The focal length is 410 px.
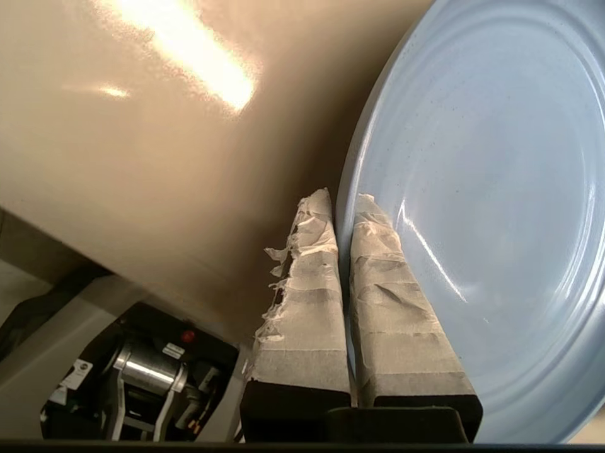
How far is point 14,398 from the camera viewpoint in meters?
0.72

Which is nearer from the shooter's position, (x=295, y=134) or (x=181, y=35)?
(x=181, y=35)

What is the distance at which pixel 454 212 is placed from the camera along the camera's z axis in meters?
0.17

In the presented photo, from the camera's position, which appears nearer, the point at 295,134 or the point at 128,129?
the point at 128,129

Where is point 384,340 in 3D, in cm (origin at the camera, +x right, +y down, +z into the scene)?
(1.7, 2.4, 8.5)

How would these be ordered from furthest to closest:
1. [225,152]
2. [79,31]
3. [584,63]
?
[584,63], [225,152], [79,31]

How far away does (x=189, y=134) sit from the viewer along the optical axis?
131mm

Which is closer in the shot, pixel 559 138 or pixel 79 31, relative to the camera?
pixel 79 31

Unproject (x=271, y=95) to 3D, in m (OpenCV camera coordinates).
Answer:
(-0.011, -0.046, 0.145)

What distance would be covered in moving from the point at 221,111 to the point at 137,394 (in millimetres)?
891

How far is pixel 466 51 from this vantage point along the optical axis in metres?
0.15

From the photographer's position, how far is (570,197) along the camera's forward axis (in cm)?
18.7

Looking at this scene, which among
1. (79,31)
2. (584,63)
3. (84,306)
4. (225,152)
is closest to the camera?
(79,31)

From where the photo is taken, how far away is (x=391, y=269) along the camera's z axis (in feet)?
0.34

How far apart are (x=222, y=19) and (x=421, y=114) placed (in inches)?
2.95

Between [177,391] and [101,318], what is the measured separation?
269mm

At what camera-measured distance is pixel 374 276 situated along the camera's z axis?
0.10 metres

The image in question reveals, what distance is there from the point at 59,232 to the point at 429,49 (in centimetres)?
13.2

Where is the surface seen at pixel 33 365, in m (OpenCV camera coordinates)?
(-0.481, 0.248, 0.724)

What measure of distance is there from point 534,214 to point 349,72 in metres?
0.10

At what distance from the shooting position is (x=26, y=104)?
11.1 centimetres

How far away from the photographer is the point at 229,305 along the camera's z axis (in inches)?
6.16

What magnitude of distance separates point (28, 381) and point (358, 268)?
845 mm
